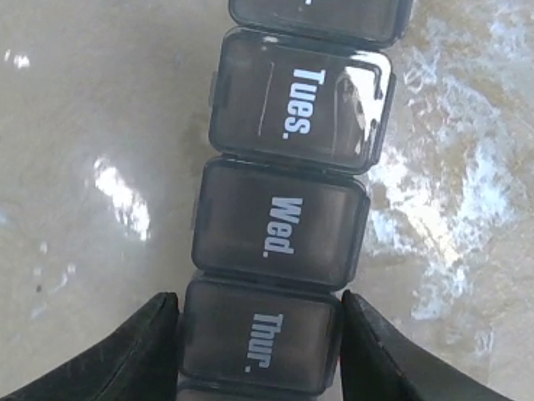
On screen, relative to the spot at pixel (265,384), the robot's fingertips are higher.
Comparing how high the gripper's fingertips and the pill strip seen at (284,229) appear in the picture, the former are lower.
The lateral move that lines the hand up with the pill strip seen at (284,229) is 0.6 centimetres right.
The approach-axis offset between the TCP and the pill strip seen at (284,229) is 0.5 centimetres.
